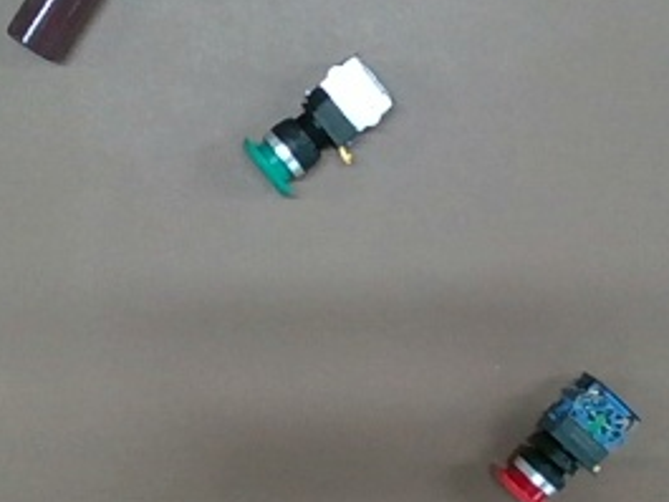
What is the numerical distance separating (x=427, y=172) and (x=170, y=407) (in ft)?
0.645

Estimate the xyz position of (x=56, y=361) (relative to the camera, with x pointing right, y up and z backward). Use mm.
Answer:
(-158, -63, -550)

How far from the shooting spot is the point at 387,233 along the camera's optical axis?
544 mm

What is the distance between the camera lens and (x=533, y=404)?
0.556 meters

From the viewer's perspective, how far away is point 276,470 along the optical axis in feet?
1.834

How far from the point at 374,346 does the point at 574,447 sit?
0.122 meters

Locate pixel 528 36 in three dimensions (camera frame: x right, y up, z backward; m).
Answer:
(0.105, 0.116, -0.532)

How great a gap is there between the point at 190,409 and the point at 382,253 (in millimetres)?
141

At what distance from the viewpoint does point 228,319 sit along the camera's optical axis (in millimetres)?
549

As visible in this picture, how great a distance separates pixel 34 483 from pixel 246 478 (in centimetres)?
12.3

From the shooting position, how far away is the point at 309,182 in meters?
0.540

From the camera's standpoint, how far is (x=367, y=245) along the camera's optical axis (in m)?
0.545

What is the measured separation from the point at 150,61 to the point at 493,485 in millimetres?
307

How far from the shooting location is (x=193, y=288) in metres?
0.546

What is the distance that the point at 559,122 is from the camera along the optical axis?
1.765ft

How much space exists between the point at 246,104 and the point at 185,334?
13.3 centimetres

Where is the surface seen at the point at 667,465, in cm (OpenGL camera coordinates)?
(19.1, -12.3, -56.1)

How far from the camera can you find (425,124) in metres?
0.537
